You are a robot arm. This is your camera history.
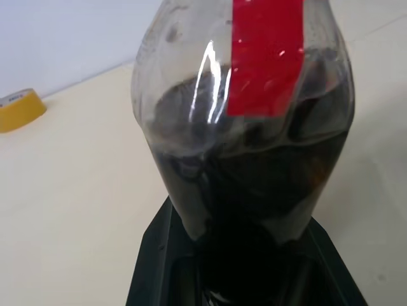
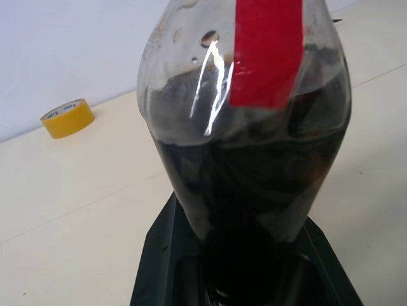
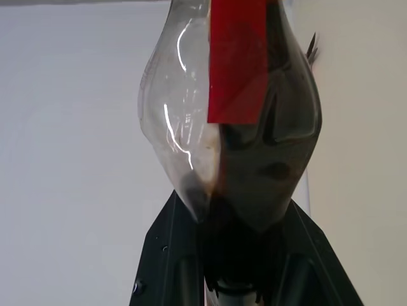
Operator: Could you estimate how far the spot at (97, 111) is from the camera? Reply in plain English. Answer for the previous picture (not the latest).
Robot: The estimated depth of the spot at (97, 111) from the camera is 54.5 centimetres.
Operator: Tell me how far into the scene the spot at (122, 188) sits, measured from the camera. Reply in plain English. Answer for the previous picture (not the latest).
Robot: Looking through the camera, the spot at (122, 188) is about 27.1 centimetres away.
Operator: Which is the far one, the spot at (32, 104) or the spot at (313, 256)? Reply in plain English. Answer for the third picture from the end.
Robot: Looking at the spot at (32, 104) and the spot at (313, 256), the one further back is the spot at (32, 104).
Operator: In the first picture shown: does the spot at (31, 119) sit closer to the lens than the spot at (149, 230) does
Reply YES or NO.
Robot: NO
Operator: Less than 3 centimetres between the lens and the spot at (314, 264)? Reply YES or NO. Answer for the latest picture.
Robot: NO
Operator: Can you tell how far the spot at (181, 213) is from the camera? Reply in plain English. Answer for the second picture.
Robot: Seen from the camera, the spot at (181, 213) lies at a depth of 7.0 centimetres.
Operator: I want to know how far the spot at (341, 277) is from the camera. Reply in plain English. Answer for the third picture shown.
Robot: From the lens, the spot at (341, 277) is about 5.9 centimetres away.
